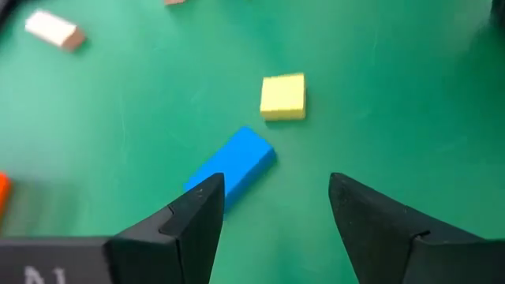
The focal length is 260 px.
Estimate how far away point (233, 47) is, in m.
0.24
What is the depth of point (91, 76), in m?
0.29
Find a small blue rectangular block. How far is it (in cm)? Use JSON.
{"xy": [230, 167], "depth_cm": 16.6}
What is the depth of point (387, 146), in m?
0.16
